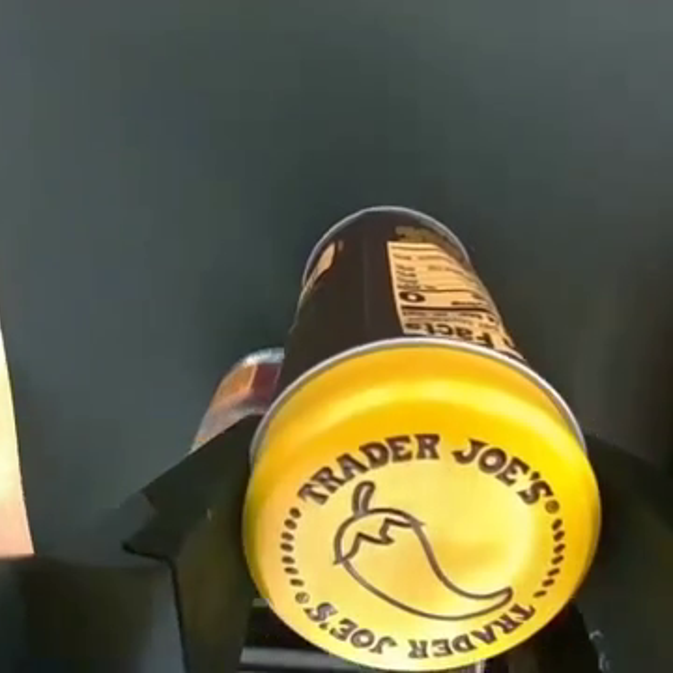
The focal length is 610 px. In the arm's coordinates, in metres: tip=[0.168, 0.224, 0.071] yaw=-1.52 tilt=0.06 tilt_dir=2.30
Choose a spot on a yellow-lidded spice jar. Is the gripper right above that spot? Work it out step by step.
Yellow-lidded spice jar: pixel (406, 402)
Spot straight below the gripper: (421, 442)
Offset right in the image ≈ -0.004 m
Offset up in the image ≈ 0.024 m
Image right, in the arm's axes = (cos(yaw), sin(yaw)) = (cos(-1.52), sin(-1.52)) = (0.051, -0.999)
Image up, in the arm's axes = (-sin(yaw), cos(yaw)) = (0.999, 0.051)
Move = offset right · image right + offset up · image up = -0.004 · (0.051, -0.999) + 0.024 · (0.999, 0.051) = (0.024, 0.005) m
Goal = tip + move = (0.168, 0.224) + (0.024, 0.005) = (0.192, 0.229) m
Distance to move = √(0.024² + 0.005²) = 0.025 m
Lined up (within 0.02 m)? 0.025 ≥ 0.02, so no
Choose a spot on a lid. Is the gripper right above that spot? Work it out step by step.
Lid: pixel (415, 498)
Spot straight below the gripper: (421, 442)
Offset right in the image ≈ -0.002 m
Offset up in the image ≈ 0.011 m, after correcting for the viewing angle (in raw pixels, the point is below the landing spot)
Image right, in the arm's axes = (cos(yaw), sin(yaw)) = (cos(-1.52), sin(-1.52)) = (0.051, -0.999)
Image up, in the arm's axes = (-sin(yaw), cos(yaw)) = (0.999, 0.051)
Move = offset right · image right + offset up · image up = -0.002 · (0.051, -0.999) + 0.011 · (0.999, 0.051) = (0.011, 0.003) m
Goal = tip + move = (0.168, 0.224) + (0.011, 0.003) = (0.179, 0.227) m
Distance to move = √(0.011² + 0.003²) = 0.011 m
Lined up (within 0.02 m)? 0.011 < 0.02, so yes
